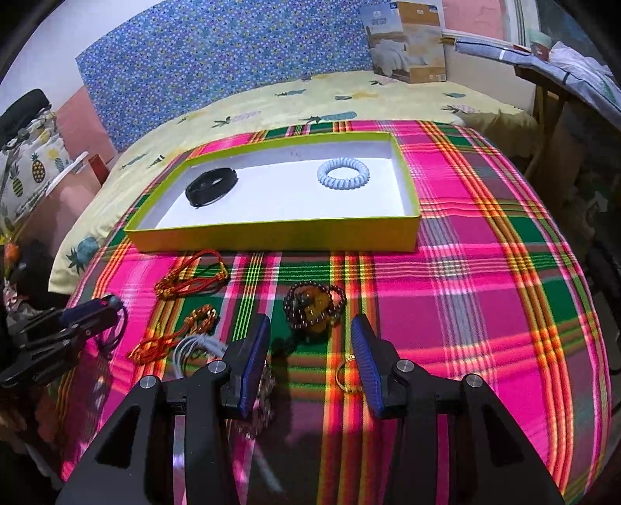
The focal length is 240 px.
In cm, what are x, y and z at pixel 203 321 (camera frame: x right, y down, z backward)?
(-7.1, 4.1, -14.6)

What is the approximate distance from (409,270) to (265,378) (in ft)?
0.373

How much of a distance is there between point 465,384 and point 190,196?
28.7cm

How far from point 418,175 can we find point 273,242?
0.557 feet

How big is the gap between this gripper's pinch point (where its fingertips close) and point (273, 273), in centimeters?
5.6

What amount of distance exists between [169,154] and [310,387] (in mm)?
858

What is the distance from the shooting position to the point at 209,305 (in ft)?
0.503

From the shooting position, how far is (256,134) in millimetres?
370

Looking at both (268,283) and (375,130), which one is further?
(375,130)

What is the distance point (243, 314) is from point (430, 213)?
0.170 metres

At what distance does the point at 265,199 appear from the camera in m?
0.230

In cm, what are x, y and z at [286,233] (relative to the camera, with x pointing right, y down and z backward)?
(-1.5, -1.9, -16.5)

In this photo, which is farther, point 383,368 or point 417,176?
point 417,176

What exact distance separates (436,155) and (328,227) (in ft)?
0.659

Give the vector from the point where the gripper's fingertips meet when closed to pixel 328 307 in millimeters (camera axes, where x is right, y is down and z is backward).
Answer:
(10, -10, -5)

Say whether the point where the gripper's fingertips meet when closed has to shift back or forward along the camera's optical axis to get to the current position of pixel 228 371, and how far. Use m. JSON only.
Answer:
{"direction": "back", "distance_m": 0.054}

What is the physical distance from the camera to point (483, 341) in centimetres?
11.1

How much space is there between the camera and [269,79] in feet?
3.550

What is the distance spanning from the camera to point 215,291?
0.556ft

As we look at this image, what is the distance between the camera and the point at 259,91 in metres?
1.059

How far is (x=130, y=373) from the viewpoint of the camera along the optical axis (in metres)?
0.130

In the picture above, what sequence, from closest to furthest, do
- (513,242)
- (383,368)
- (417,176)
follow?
(383,368) < (513,242) < (417,176)

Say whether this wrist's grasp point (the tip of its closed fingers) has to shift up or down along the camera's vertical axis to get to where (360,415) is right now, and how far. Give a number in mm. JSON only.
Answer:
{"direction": "down", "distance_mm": 43}

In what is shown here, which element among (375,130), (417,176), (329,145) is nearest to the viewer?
(417,176)

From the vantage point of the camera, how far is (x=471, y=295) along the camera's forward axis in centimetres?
13.2

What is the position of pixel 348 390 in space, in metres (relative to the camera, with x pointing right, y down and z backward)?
(0.021, 0.069, -0.112)

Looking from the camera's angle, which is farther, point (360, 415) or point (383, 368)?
point (360, 415)
